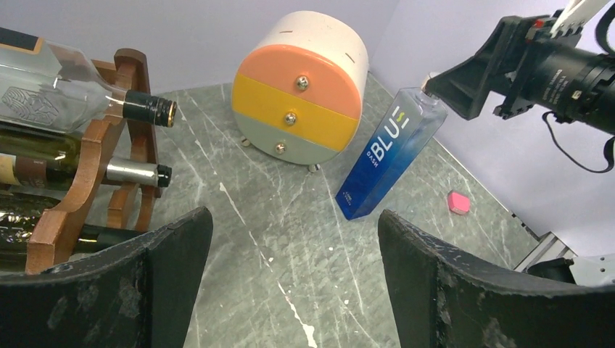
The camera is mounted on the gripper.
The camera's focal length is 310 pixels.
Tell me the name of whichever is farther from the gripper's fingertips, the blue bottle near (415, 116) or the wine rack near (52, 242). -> the blue bottle
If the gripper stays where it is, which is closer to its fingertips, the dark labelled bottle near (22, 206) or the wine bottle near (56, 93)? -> the wine bottle
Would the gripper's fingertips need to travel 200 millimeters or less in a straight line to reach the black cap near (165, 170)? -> no
